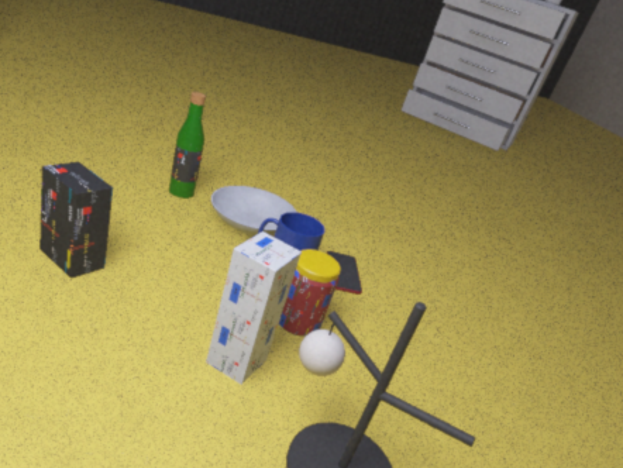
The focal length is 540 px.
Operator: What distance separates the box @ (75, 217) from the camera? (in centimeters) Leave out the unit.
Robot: 82.0
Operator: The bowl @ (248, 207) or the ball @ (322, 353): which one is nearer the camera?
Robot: ball
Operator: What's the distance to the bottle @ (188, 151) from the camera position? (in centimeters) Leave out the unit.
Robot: 117.1
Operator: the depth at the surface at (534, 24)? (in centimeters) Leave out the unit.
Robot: 220.9
